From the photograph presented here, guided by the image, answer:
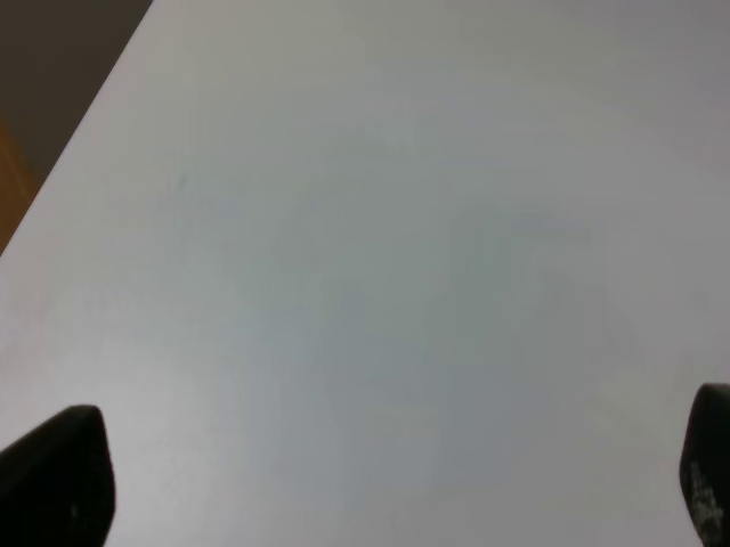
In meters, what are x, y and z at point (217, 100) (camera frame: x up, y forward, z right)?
(0.120, 0.493, -0.104)

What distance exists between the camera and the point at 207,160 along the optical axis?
0.464 meters

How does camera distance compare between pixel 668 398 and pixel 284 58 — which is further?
pixel 284 58

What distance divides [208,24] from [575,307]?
0.346 m

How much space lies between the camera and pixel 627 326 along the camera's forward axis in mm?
415

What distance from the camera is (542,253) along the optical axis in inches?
17.31

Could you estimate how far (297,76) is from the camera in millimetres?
511

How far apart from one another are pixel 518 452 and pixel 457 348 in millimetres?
66

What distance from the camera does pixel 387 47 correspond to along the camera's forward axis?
1.753ft

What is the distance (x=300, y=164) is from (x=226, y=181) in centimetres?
5.1

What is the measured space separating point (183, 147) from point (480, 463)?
0.279m

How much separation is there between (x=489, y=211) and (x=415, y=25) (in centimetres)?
18.5

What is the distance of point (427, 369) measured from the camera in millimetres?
391

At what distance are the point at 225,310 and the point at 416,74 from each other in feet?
0.780

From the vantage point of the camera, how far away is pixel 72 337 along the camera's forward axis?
0.390 metres

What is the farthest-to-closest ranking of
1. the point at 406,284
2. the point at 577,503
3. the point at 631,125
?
the point at 631,125 → the point at 406,284 → the point at 577,503

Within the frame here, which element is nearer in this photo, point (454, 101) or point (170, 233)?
point (170, 233)

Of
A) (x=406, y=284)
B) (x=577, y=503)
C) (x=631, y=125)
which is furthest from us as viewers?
(x=631, y=125)

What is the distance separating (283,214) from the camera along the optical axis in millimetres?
443

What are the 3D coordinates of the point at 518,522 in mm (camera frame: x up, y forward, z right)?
(-127, 350, 77)

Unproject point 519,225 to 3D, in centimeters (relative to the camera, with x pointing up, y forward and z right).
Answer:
(2.9, 45.1, 10.1)

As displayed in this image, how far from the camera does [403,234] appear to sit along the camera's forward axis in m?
0.440
